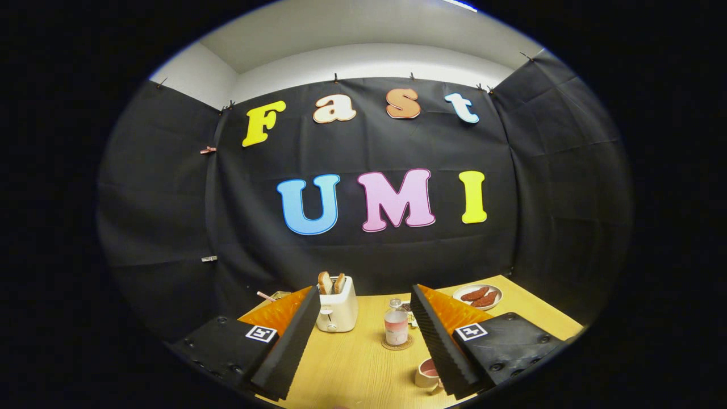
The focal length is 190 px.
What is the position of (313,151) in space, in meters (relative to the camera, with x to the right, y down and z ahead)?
(-0.266, -0.332, 0.833)

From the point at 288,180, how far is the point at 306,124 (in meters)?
0.354

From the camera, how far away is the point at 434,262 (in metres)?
0.839

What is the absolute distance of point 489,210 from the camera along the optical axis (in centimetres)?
86.2

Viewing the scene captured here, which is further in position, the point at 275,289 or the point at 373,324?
the point at 275,289

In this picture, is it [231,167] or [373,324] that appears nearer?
[373,324]

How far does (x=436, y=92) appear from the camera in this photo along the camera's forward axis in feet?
2.875

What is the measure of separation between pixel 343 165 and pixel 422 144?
1.360 feet

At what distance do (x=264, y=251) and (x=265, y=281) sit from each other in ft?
0.632

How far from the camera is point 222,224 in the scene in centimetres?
79.6

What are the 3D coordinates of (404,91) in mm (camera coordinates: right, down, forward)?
(213, -818, 866)

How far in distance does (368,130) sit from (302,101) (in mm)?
464

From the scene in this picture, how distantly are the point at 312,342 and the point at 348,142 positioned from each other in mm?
936

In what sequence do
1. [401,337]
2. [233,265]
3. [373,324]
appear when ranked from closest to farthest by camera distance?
[401,337] < [373,324] < [233,265]

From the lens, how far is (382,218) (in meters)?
0.834

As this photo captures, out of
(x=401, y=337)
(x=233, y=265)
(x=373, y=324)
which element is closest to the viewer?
(x=401, y=337)

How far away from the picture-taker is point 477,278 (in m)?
0.850

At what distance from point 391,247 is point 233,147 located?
3.579 ft

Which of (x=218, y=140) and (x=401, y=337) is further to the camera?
(x=218, y=140)

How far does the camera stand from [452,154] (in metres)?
0.862

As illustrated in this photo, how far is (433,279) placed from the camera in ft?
2.745

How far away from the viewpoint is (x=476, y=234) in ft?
2.803

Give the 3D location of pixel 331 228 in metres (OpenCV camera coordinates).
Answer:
(-0.165, 0.087, 0.824)
